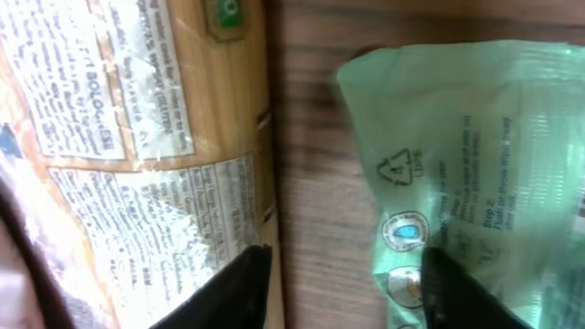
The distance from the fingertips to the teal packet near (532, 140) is 5.5 centimeters.
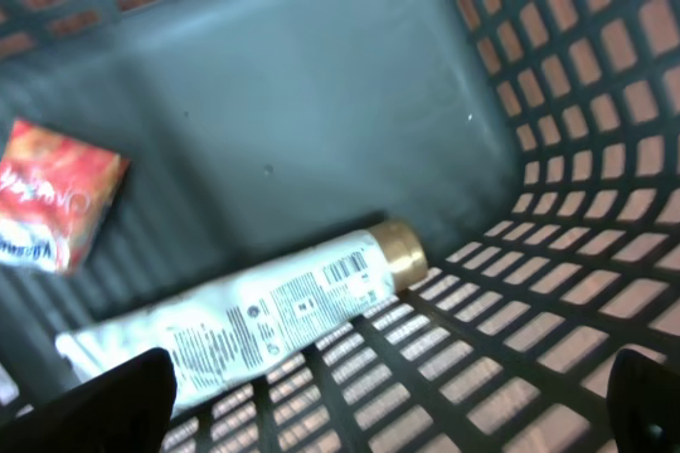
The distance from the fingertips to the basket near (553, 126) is 24.7 centimeters.
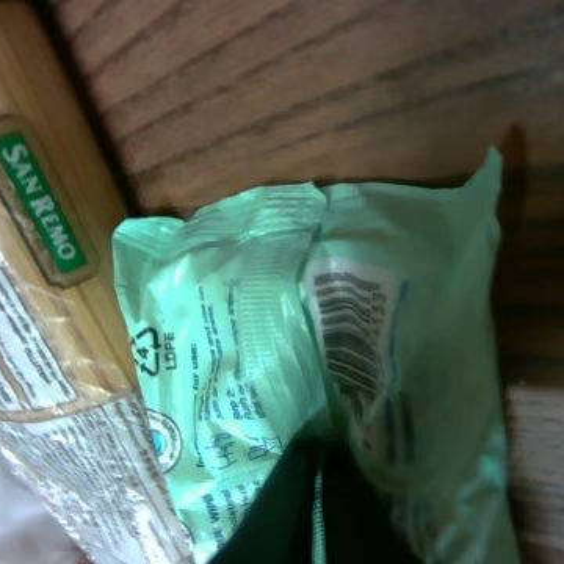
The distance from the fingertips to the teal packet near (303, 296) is 3.8 centimeters.
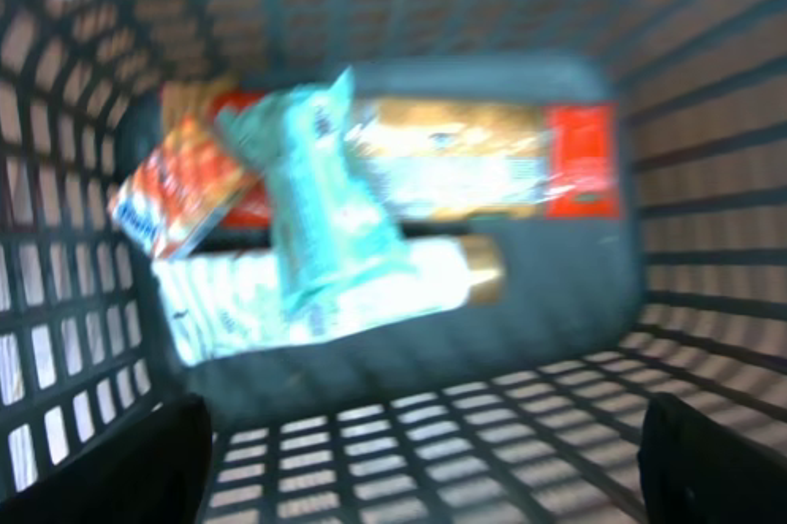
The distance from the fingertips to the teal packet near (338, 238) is 21.8 centimeters.
